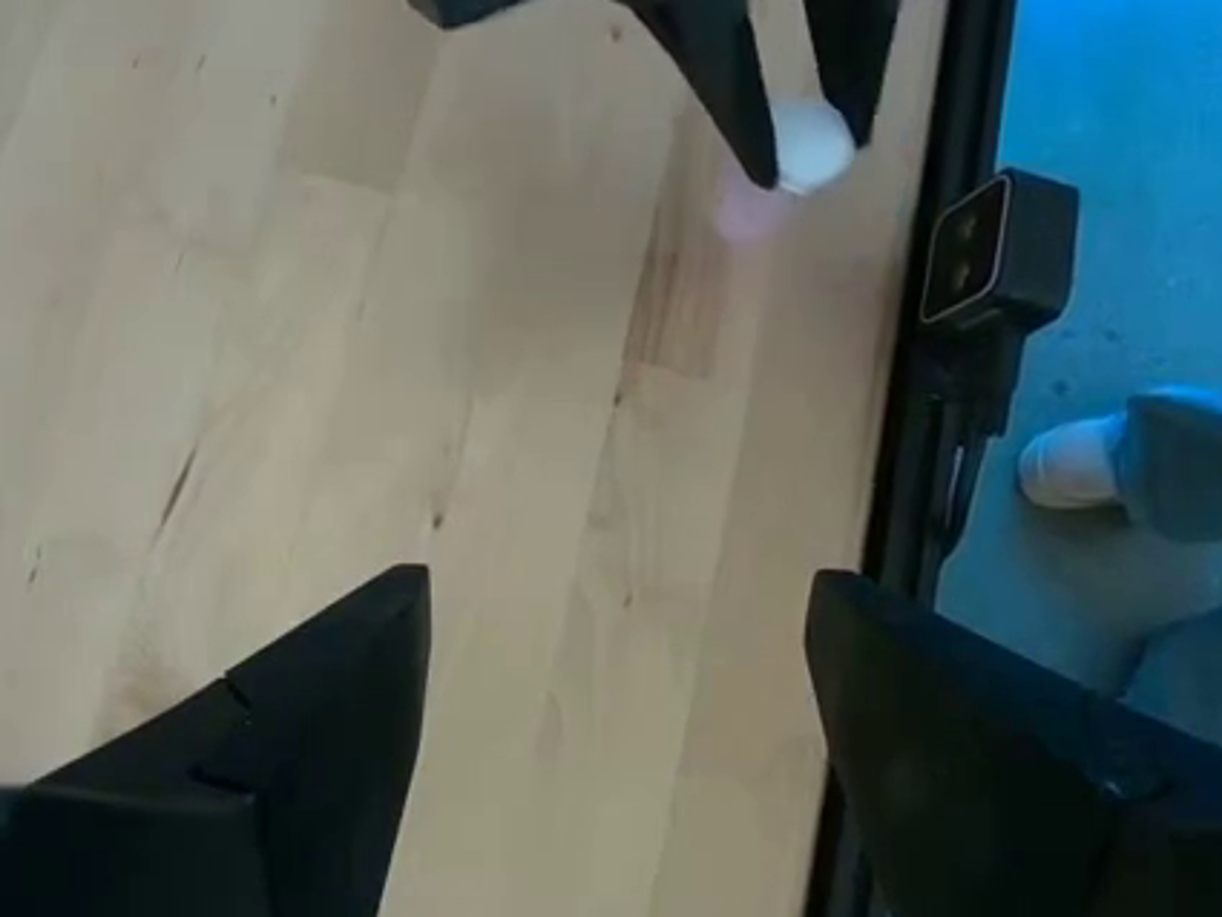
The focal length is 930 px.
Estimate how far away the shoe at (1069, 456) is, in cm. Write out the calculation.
Actual size ≈ 10.6 cm
Edge pixels: (1069, 424), (1069, 507)
Size in pixels = 507 − 424 = 83 px
Depth = focal length × actual size ÷ size in pixels = 930 × 10.6 ÷ 83 = 118.8 cm
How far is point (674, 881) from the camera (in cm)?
30.2
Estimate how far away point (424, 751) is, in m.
0.304
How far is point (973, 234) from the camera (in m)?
0.310
